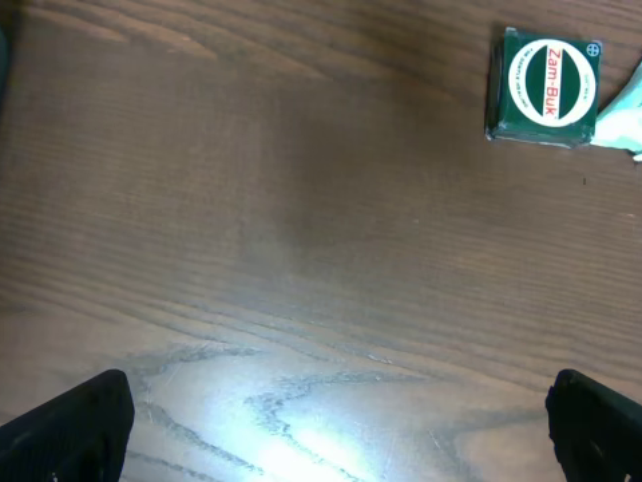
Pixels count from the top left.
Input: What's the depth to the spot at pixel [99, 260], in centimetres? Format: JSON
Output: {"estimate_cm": 28.3}
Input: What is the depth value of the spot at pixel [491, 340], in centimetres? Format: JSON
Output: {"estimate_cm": 27.5}
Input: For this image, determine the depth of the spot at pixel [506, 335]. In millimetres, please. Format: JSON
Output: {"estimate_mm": 275}
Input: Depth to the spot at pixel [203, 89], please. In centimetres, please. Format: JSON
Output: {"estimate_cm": 29.0}
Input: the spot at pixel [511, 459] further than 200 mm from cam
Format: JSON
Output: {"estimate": true}
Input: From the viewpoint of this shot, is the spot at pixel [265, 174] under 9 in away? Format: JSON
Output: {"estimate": false}
